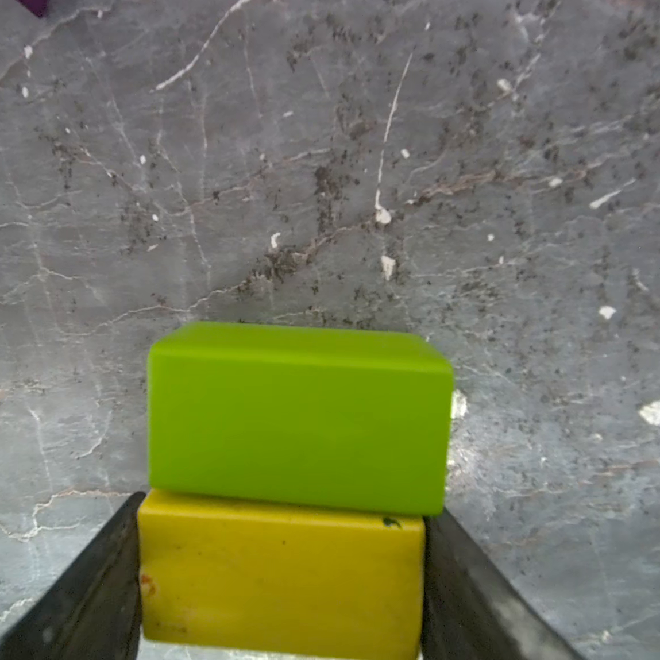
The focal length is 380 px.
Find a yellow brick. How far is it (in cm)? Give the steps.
Pixel: (282, 572)
Edge pixels: (140, 565), (422, 591)
Apparent size = √((422 − 140)² + (591 − 565)²) = 283 px
Real size ≈ 5.6 cm
Distance = focal length × real size ÷ apparent size = 380 × 5.6 ÷ 283 = 7.5 cm
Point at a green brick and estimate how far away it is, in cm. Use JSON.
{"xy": [299, 419], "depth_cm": 7.4}
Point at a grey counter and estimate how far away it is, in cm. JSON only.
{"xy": [326, 150], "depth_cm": 9.8}
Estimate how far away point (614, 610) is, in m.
0.103
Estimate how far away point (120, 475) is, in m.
0.112
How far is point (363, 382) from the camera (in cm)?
7.2
